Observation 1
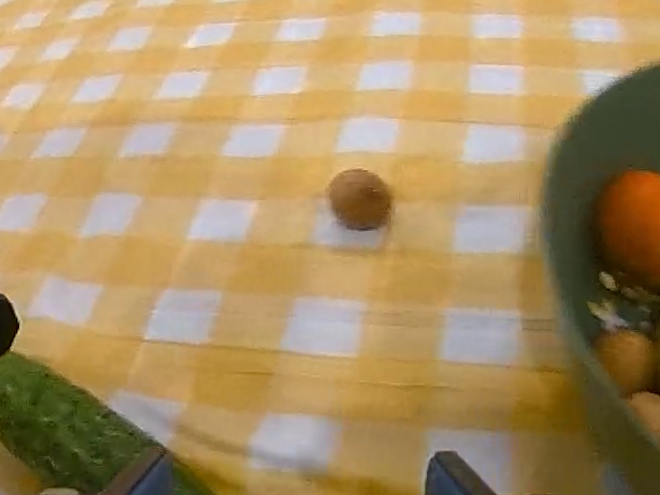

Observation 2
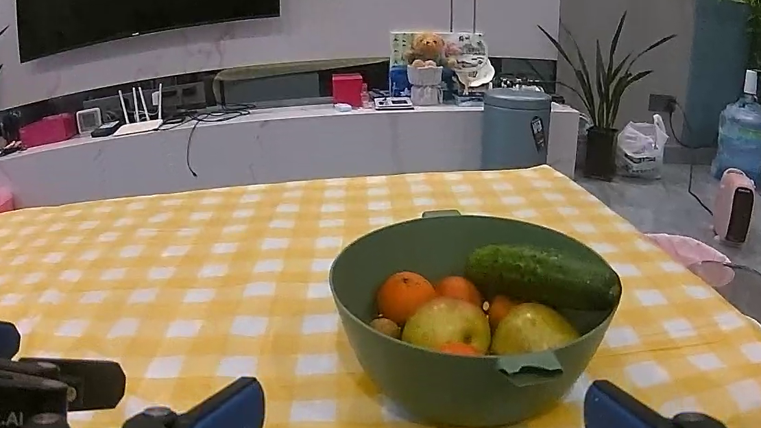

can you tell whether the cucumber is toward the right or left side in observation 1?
left
